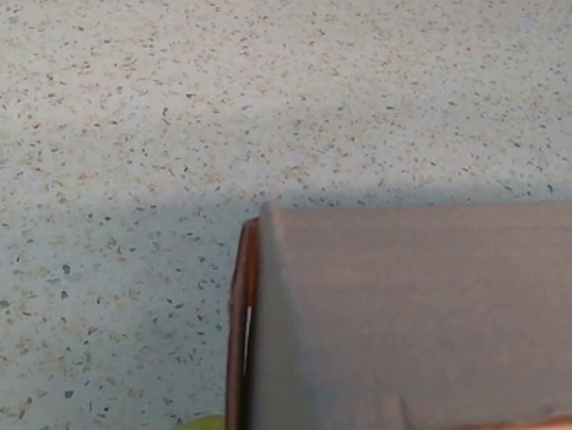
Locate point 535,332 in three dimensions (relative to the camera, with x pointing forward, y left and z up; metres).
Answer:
(0.051, -0.022, -0.010)

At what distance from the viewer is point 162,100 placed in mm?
291

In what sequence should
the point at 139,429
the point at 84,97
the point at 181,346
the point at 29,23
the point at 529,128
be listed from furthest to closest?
1. the point at 529,128
2. the point at 29,23
3. the point at 84,97
4. the point at 181,346
5. the point at 139,429

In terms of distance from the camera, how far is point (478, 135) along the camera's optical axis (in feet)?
1.049

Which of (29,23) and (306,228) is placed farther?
(29,23)

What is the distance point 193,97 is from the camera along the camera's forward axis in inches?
11.65

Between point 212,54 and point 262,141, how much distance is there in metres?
0.072

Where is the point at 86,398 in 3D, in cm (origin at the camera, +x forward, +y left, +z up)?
(18.9, 7.0, -6.4)

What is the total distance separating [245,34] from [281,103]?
63mm

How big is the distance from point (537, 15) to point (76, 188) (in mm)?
345

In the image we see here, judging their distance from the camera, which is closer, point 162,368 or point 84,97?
point 162,368

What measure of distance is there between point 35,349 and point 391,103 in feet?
0.740

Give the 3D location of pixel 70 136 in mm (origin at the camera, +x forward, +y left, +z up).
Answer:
(263, 103, 37)

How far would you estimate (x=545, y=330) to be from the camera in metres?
0.051

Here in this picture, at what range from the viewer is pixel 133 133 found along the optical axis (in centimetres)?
27.2

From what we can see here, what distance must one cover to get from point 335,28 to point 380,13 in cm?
4.0

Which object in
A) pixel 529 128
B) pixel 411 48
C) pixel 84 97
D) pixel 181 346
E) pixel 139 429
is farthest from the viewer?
pixel 411 48

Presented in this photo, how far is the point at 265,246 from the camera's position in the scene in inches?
2.52

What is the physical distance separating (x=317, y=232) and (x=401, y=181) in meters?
0.230

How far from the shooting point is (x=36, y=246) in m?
0.222

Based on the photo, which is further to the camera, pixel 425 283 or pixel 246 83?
pixel 246 83

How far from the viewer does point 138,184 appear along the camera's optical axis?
252 millimetres

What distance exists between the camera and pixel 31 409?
0.183m
